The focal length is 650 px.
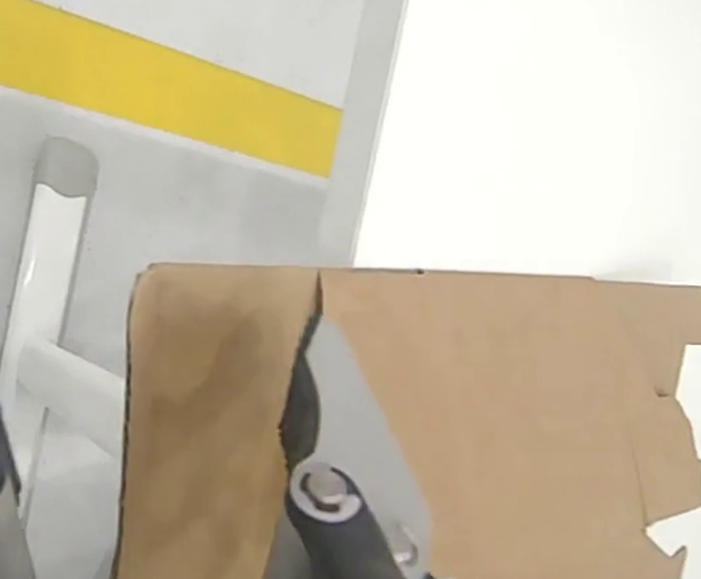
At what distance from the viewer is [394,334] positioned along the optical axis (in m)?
0.16

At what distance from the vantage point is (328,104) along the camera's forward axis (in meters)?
0.96

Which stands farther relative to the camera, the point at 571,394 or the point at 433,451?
the point at 571,394

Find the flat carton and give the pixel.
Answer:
(489, 448)

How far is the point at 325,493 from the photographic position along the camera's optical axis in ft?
0.31

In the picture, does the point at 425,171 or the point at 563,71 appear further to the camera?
the point at 563,71

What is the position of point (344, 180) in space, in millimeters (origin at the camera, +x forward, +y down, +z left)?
(171, -27, 2)

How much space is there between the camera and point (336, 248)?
0.17 metres

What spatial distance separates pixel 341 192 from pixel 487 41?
0.177ft

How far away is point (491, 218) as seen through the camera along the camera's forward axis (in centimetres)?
19.2

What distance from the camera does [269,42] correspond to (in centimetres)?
88.1

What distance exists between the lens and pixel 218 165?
0.83 metres

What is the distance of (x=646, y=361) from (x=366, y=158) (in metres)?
0.13

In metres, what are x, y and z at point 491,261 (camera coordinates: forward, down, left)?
(0.197, -0.007, -0.037)

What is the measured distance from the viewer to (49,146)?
662 mm

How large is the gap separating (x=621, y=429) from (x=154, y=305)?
168mm

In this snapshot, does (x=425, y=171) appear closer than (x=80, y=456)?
Yes

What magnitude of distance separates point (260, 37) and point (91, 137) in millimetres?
280
